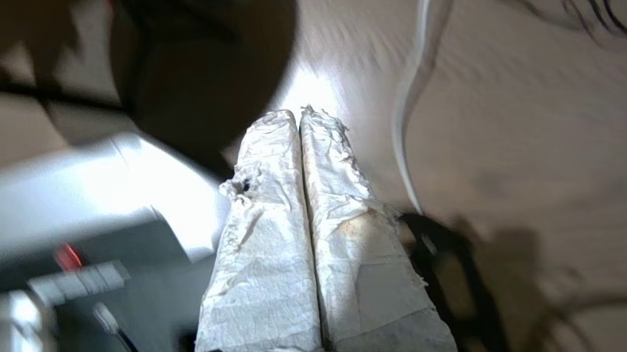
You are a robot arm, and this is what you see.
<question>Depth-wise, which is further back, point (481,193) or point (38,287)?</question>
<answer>Point (481,193), it's more distant.</answer>
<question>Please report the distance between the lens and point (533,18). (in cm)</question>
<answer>About 73.8cm.</answer>
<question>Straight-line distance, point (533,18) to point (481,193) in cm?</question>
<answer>It comes to 27.0cm.</answer>
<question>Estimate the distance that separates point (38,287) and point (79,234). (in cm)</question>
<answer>The distance is about 8.4cm.</answer>
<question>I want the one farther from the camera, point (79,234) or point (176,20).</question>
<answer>Looks like point (176,20).</answer>
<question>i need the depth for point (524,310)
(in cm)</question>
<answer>Somewhere near 74.2cm.</answer>
